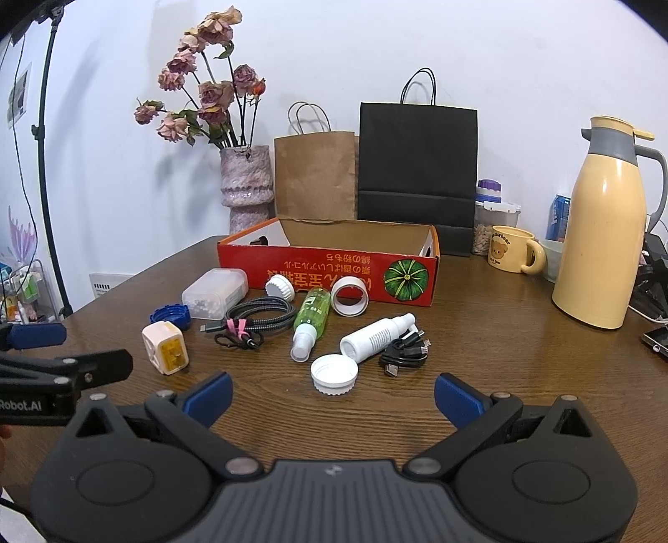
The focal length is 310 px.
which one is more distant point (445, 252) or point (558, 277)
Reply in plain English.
That's point (445, 252).
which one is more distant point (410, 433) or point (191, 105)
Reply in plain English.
That's point (191, 105).
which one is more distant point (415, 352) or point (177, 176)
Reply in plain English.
That's point (177, 176).
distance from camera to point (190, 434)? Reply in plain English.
Approximately 6.4 cm.
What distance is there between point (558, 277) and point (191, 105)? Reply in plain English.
It's about 99.2 cm.
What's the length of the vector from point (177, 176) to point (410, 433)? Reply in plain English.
That's roughly 94.2 cm.
